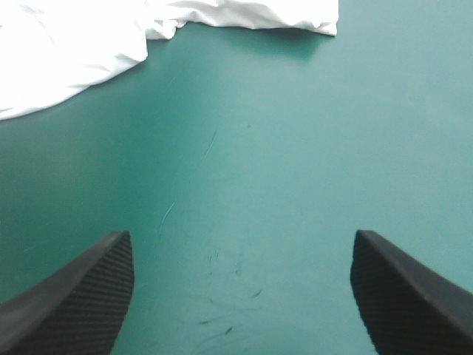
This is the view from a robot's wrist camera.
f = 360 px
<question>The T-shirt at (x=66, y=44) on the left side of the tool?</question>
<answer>yep</answer>
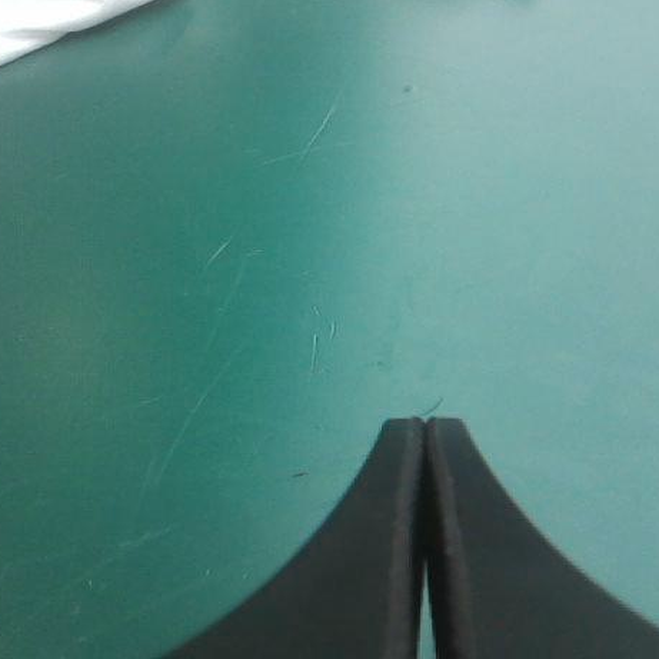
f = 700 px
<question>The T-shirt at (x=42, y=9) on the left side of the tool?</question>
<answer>yep</answer>
